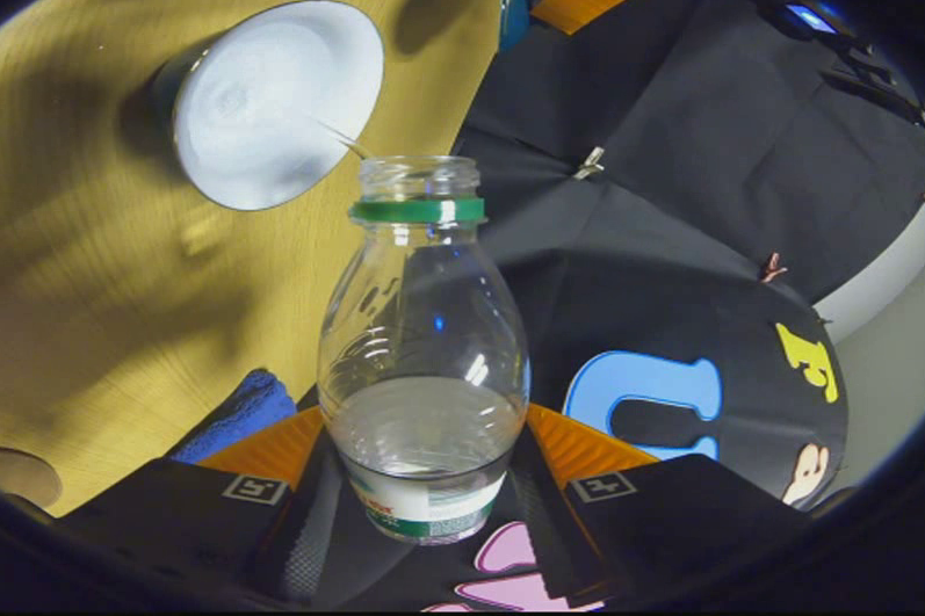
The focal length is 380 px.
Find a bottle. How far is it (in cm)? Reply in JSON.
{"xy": [425, 366], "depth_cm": 9.5}
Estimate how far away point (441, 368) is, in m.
0.10
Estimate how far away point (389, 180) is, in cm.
9.1
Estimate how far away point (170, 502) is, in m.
0.06
